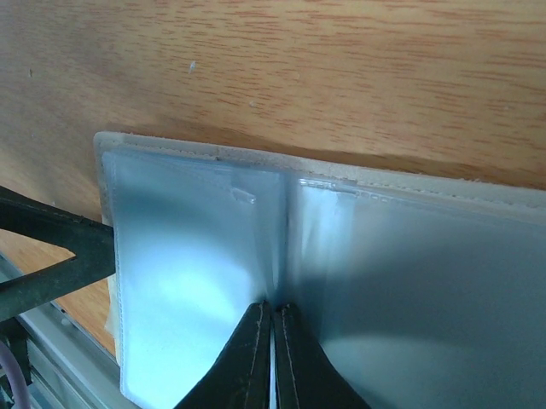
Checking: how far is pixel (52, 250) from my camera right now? 17.9 centimeters
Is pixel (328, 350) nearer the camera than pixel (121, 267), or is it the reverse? pixel (328, 350)
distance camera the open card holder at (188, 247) 10.3 centimeters
